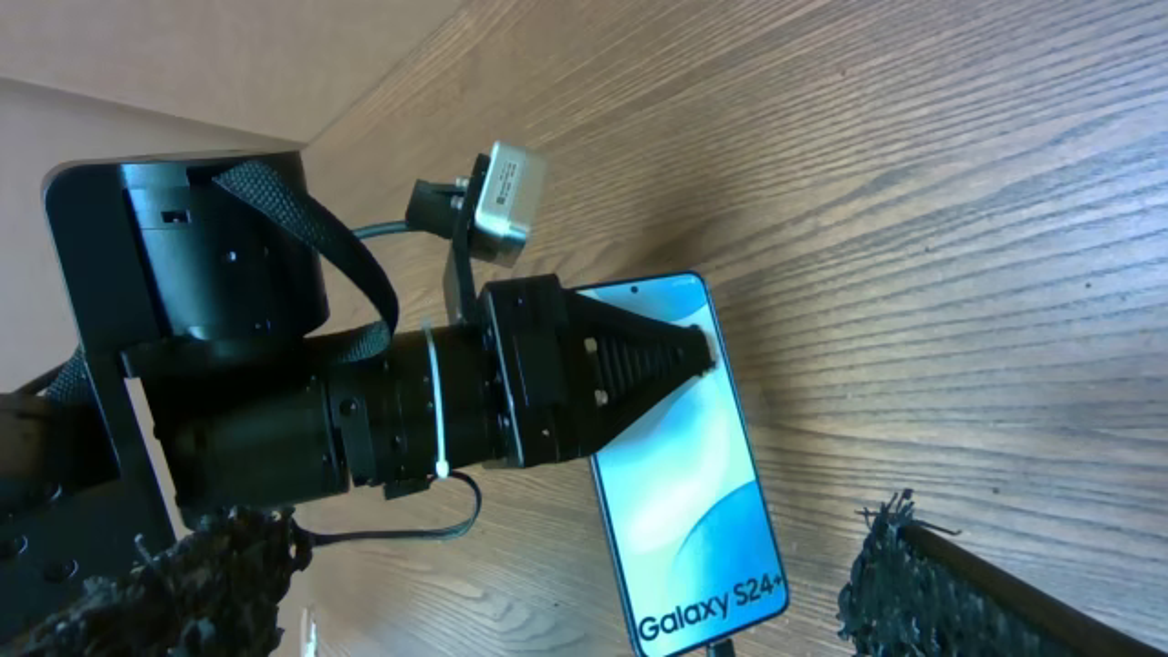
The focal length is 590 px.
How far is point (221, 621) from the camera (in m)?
0.079
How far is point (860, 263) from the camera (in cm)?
29.1
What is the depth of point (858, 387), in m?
0.292
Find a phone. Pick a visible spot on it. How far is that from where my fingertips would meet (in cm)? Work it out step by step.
Where the fingertips would meet: at (577, 543), depth: about 9.5 cm
Phone: at (679, 491), depth: about 25.5 cm
Forward = object depth - fingertip depth = 25.5 - 9.5 = 16.0 cm
Right of the fingertips: about 4.4 cm
Down from the fingertips: about 3.7 cm
Straight-line distance = sqrt(forward^2 + right^2 + down^2) = sqrt(16.0^2 + 4.4^2 + 3.7^2) = 17.0 cm
